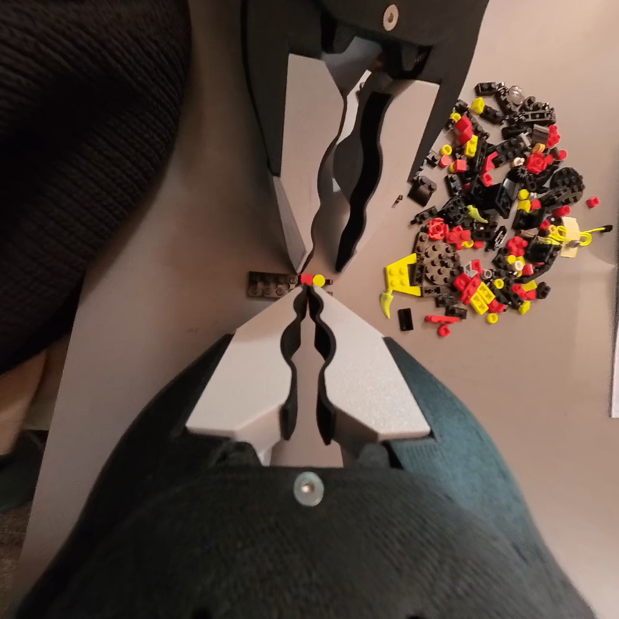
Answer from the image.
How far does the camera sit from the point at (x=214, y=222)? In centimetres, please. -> 16.4 cm or so.
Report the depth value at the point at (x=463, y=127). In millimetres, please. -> Around 195 mm.
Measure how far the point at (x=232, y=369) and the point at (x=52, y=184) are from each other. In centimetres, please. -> ~12.1 cm
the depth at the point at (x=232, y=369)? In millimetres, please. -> Looks like 81 mm.
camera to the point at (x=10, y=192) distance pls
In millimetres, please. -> Somewhere near 107 mm.
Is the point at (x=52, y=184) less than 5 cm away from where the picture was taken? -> No.
